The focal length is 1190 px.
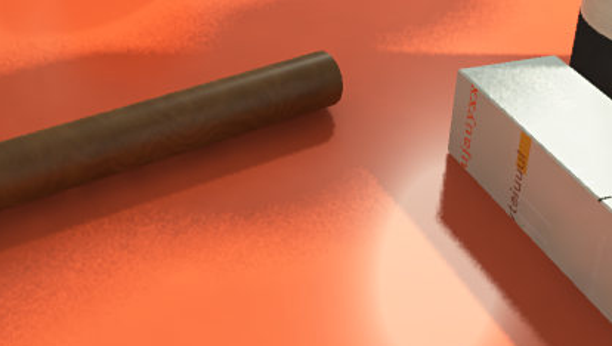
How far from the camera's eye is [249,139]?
501 millimetres

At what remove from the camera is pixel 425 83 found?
0.552 m

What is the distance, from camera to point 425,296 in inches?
16.31

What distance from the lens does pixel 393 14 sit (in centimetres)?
61.8

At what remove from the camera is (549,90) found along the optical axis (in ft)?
1.529
